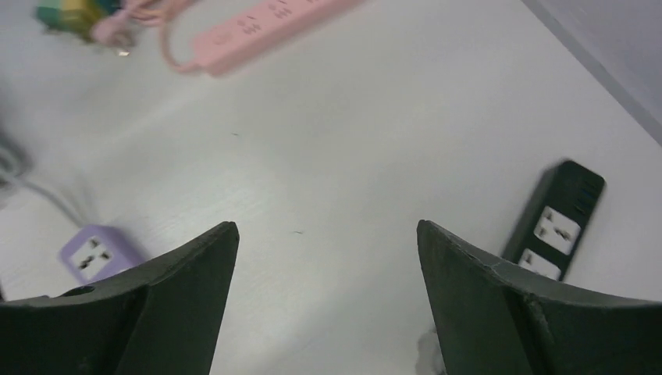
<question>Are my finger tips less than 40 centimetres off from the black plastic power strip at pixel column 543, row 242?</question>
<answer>Yes.</answer>
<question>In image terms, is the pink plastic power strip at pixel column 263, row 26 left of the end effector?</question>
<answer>Yes.</answer>
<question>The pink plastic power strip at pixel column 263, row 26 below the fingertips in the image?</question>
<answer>No.</answer>
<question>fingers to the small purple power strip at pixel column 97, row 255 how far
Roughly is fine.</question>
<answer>I estimate 31 centimetres.</answer>
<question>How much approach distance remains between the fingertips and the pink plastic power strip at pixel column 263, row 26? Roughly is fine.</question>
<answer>About 32 centimetres, forward only.</answer>
